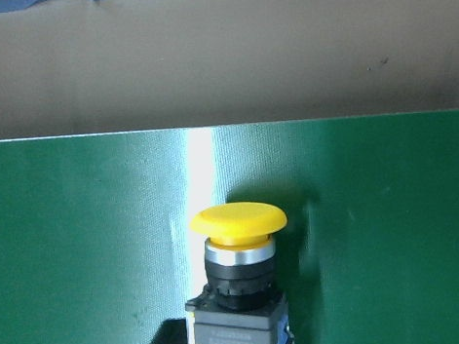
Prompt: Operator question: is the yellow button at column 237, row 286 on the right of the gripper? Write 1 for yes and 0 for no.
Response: 0

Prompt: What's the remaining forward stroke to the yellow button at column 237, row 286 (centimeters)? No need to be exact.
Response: 2

